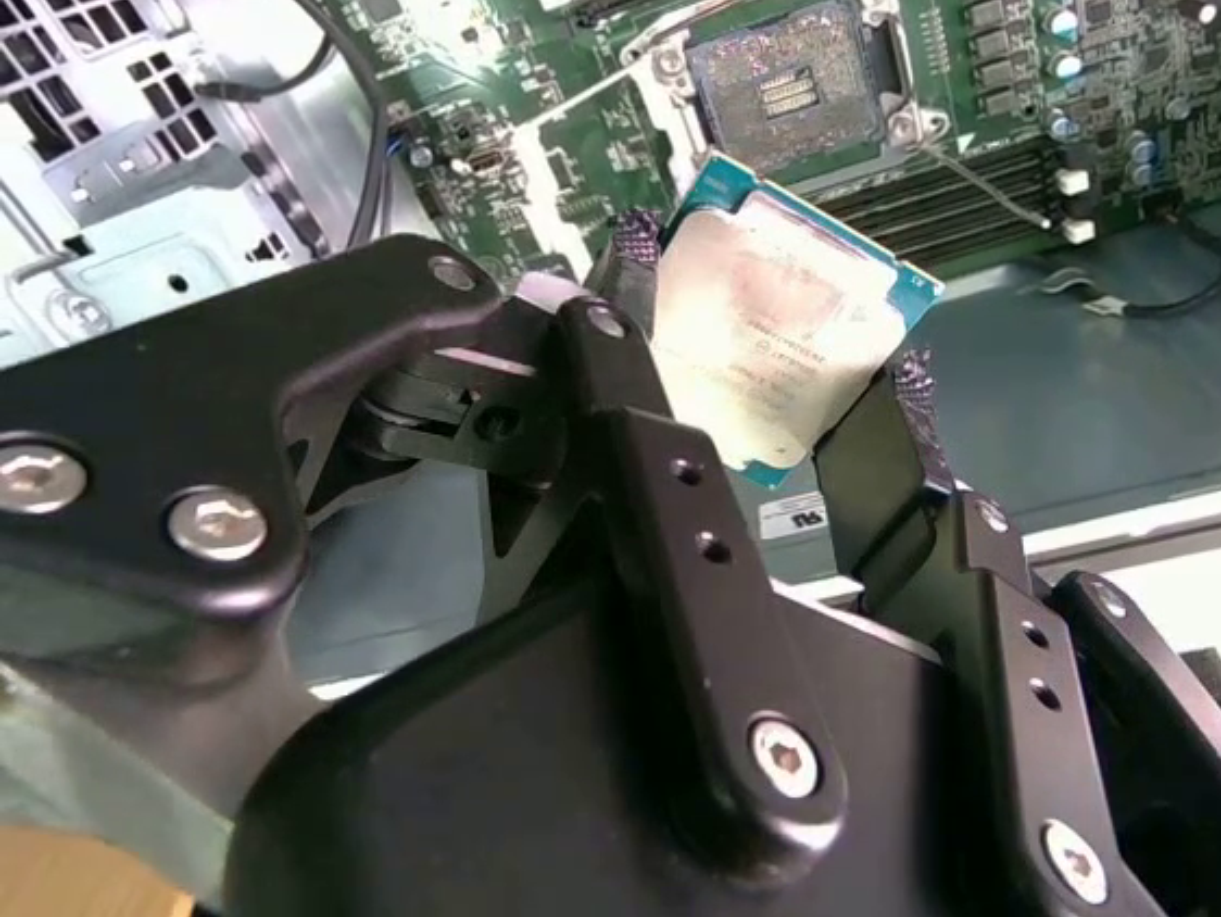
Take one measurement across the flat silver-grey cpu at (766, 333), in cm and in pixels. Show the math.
Physical size ≈ 4.1 cm
Edges: (657, 267), (863, 391)
Size in the image = √((863 − 657)² + (391 − 267)²) = 240 px
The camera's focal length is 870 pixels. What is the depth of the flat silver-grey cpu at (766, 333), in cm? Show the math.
Distance = focal length × physical size / size in the image = 870 × 4.1 / 240 = 14.9 cm
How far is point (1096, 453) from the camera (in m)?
0.248
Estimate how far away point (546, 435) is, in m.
0.114
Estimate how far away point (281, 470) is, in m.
0.070
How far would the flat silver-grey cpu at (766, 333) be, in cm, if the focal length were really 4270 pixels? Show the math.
Distance = focal length × physical size / size in the image = 4270 × 4.1 / 240 = 72.9 cm
